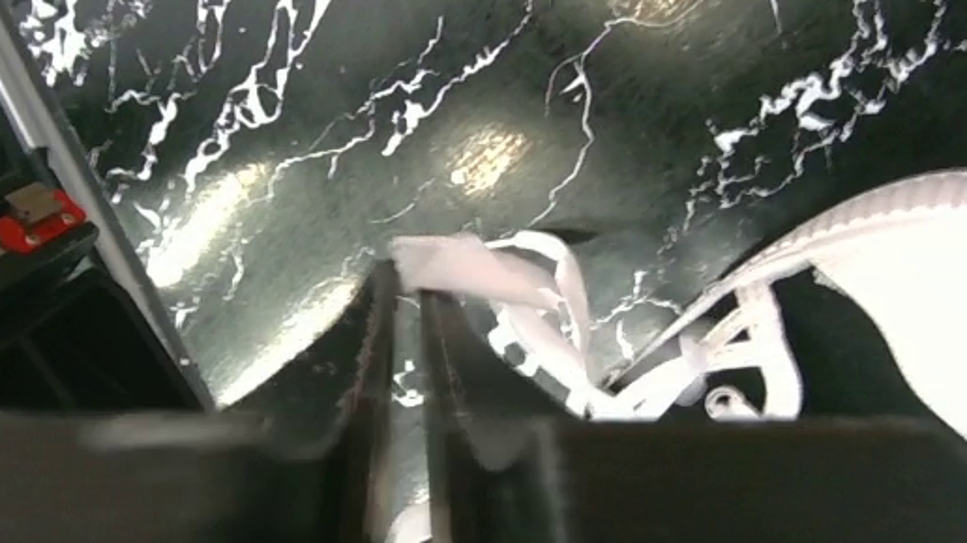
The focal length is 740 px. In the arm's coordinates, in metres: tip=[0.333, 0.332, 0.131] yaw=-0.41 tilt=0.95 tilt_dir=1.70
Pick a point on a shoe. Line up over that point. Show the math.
Shoe: pixel (913, 281)
Where the gripper would land: (614, 227)
Error right in the image: about 0.085 m
Error up in the image: about -0.002 m
Image right, in the arm's axes = (cos(yaw), sin(yaw)) = (cos(-0.41), sin(-0.41)) = (0.917, -0.399)
Image up, in the arm's axes = (-sin(yaw), cos(yaw)) = (0.399, 0.917)
Move = error right * image right + error up * image up = 0.085 * (0.917, -0.399) + (-0.002) * (0.399, 0.917) = (0.077, -0.036) m
New position = tip + move = (0.333, 0.332) + (0.077, -0.036) = (0.410, 0.296) m
Length of the move = sqrt(0.077^2 + (-0.036)^2) = 0.085 m
Already lined up (within 0.02 m)? 0.085 >= 0.02, so no
